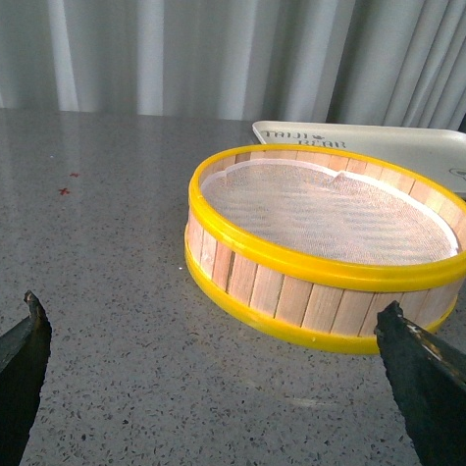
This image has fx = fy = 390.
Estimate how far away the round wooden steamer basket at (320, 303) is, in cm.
25.8
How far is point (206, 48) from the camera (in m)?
0.686
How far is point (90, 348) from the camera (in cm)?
24.8
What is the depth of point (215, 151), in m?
0.591
